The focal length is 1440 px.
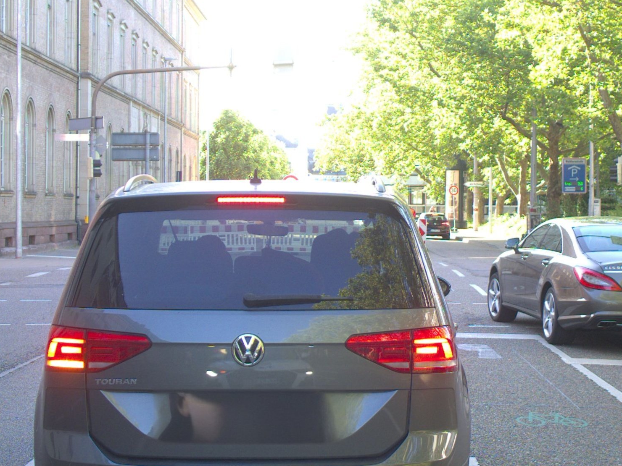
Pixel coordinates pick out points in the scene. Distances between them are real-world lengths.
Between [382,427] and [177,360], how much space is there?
2.62ft

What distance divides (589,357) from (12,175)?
86.7 ft

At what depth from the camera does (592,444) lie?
367 inches

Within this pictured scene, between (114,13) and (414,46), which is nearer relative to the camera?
(114,13)

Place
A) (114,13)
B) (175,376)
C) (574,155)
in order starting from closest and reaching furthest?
(175,376), (114,13), (574,155)

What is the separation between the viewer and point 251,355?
17.5 feet

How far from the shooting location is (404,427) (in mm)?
5346

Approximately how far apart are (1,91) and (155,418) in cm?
3372

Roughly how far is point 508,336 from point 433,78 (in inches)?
2004

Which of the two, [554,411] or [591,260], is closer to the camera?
[554,411]

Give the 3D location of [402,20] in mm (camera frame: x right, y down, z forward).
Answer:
(4026, -9286, 63081)

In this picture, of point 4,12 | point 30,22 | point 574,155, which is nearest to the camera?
point 4,12

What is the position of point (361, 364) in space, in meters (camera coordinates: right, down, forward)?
(0.19, 0.48, 5.34)

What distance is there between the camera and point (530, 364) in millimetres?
14060

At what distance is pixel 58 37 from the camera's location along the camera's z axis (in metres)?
44.6

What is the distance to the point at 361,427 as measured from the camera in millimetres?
5370

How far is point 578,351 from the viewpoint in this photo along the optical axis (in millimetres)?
15444

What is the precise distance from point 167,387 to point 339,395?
639mm

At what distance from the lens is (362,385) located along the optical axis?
5.33 metres

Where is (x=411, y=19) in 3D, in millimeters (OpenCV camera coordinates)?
(4438, -9323, 63317)

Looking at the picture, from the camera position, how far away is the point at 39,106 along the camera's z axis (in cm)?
4211

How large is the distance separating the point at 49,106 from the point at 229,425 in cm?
3921

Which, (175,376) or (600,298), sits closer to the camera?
(175,376)
